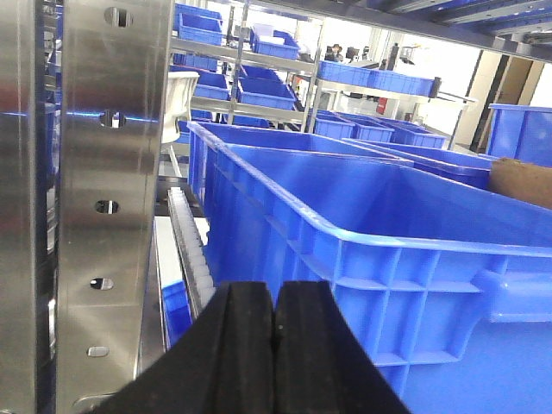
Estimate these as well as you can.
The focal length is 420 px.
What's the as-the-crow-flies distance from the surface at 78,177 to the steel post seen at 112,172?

1.7 cm.

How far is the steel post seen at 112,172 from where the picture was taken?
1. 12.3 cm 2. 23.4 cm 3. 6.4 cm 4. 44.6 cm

2

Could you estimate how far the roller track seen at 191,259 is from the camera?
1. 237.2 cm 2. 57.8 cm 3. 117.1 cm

2

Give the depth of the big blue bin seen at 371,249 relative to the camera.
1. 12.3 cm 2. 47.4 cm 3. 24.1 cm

3

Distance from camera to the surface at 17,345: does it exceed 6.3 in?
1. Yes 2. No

1

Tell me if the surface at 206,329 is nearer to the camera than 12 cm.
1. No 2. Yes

2

